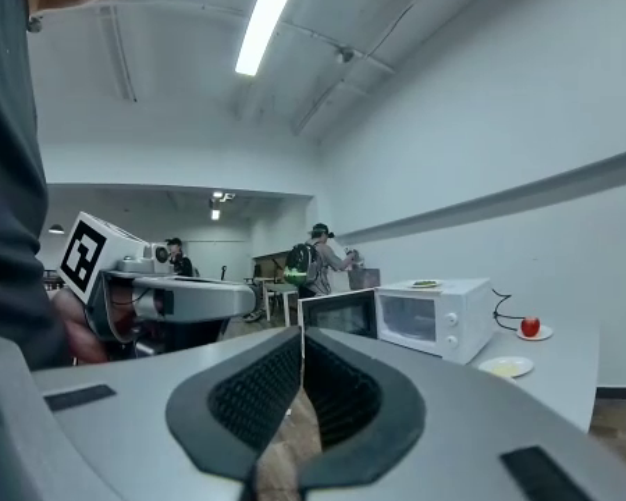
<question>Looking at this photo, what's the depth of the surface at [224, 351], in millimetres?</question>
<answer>82 millimetres</answer>
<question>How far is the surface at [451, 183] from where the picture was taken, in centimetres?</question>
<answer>150.9 centimetres</answer>
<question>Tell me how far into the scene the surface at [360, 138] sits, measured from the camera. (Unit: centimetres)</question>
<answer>239.8 centimetres</answer>
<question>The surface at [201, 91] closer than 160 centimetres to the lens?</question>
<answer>no</answer>
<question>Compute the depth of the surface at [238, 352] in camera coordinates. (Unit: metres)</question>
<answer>0.083 metres</answer>
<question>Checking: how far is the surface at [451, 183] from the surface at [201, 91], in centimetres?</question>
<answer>316.5 centimetres</answer>
